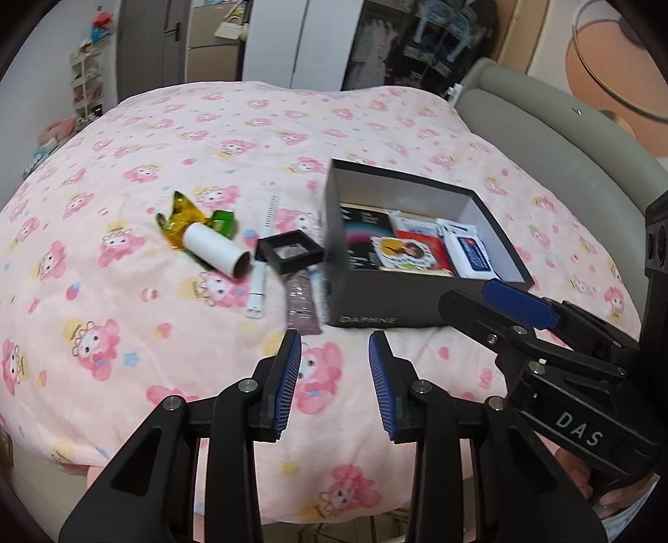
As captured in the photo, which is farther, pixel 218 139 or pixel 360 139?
pixel 360 139

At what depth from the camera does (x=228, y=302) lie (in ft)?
0.972

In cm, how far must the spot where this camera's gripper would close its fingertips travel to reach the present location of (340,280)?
14.3

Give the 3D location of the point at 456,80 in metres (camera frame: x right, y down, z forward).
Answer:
(1.039, -1.606, 1.513)

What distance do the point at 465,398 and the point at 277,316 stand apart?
256 mm

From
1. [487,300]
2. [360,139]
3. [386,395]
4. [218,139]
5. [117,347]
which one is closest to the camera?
[386,395]

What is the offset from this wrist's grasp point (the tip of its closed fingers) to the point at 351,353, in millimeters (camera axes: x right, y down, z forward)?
(23, 60, 159)

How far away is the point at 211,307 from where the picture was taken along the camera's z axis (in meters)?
0.286

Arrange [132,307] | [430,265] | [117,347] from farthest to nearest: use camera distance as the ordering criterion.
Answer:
1. [430,265]
2. [132,307]
3. [117,347]

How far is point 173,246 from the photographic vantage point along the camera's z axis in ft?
1.080

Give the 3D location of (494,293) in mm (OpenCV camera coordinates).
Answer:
(110, 14, 149)

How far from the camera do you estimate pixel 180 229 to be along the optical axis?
0.322 meters

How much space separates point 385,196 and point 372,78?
1.811m

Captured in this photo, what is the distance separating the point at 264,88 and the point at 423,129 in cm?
67.8

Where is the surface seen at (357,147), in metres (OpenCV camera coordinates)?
(0.071, -0.352, 0.664)

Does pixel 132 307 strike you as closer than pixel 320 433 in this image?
No

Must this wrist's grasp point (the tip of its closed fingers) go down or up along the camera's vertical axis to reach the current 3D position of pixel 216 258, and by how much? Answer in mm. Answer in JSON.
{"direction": "up", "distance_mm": 52}

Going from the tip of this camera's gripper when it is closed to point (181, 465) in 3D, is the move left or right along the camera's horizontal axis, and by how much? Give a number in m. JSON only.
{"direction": "left", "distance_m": 0.040}

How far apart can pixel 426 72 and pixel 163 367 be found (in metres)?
2.366

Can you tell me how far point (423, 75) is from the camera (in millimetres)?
1550

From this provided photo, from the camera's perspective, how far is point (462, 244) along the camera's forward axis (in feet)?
1.262

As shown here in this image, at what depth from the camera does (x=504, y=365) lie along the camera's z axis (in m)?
0.086

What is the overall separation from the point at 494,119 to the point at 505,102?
5.59 inches

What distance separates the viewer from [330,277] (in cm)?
31.7

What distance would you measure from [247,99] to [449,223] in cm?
84.9

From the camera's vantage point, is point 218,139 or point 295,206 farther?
point 218,139

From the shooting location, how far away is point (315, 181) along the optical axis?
1.610ft
